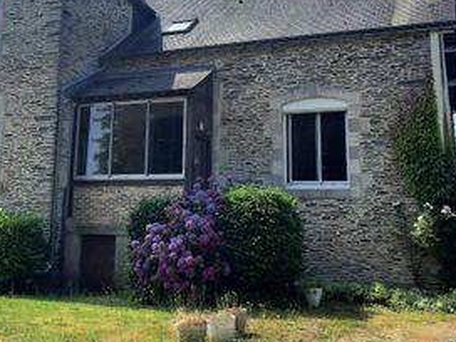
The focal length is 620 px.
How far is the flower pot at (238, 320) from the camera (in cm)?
743.6
